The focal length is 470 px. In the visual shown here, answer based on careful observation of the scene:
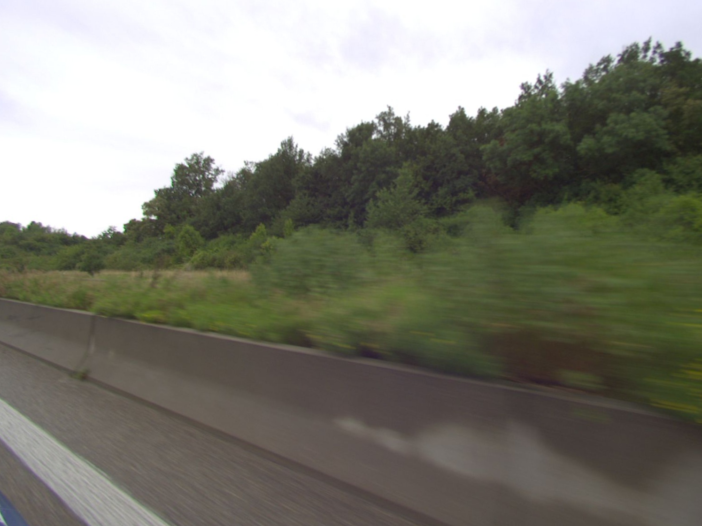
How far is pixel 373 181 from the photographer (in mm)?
50905

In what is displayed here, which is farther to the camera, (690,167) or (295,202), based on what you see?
(295,202)

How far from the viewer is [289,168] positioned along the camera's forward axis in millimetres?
67721

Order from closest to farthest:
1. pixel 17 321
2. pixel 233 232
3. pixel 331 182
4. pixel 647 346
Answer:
pixel 647 346 < pixel 17 321 < pixel 331 182 < pixel 233 232

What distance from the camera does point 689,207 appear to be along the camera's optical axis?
24.8 metres

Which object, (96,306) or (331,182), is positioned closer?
(96,306)

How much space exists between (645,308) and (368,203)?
50.1 meters

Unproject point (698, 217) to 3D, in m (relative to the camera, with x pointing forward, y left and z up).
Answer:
(23.08, -17.26, 2.20)

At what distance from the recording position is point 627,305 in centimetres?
213

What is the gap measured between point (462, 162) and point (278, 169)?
28.9 m

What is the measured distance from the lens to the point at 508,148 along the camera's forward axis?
2.66 meters

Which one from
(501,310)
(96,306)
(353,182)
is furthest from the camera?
(353,182)

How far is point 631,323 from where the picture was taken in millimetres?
2037

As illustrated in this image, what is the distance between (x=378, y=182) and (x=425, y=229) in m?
12.7

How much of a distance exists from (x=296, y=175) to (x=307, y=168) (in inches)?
372

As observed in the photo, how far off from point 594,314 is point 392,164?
164 feet

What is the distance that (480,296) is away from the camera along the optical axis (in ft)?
11.1

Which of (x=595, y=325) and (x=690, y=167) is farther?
(x=690, y=167)

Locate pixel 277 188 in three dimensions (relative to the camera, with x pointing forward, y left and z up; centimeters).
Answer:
(6633, 1033, 1034)

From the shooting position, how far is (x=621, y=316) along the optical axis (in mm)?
2180

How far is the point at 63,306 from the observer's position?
7.51 m

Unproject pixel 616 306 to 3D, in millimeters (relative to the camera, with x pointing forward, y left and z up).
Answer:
(2176, -1238, -197)

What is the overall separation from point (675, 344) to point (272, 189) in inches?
2608
